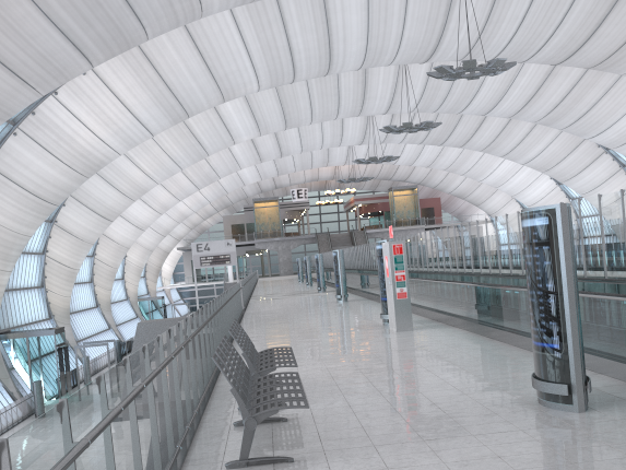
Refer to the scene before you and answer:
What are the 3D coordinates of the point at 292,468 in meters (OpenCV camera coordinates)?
(-0.16, 1.79, 7.39)

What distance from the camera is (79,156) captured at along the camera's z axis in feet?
159

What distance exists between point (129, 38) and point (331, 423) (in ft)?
85.6

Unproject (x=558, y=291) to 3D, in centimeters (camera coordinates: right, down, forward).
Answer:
(222, 51, 867)

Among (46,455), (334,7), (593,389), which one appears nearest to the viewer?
(46,455)

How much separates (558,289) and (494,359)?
4.72 meters

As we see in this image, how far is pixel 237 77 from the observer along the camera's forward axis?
4888 centimetres

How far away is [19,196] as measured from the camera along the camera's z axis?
4763 centimetres

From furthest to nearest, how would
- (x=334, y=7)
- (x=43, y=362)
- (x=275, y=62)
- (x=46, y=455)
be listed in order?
(x=43, y=362)
(x=275, y=62)
(x=334, y=7)
(x=46, y=455)

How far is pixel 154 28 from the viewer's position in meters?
33.5

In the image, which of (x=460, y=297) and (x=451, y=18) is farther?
(x=451, y=18)

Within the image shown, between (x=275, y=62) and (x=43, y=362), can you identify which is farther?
(x=43, y=362)

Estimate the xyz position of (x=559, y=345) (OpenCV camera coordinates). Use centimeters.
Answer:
(224, 101, 870)

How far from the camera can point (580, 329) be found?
342 inches

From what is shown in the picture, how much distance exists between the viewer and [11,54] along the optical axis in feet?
97.8

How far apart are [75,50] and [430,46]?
77.0 ft

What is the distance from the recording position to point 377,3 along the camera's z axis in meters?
45.7

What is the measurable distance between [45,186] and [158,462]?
43.3 metres

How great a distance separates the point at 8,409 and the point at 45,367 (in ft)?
24.9

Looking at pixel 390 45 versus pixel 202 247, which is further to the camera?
pixel 390 45

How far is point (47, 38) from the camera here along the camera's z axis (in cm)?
3004

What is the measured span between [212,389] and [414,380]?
2703 mm

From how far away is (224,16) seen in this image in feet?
145
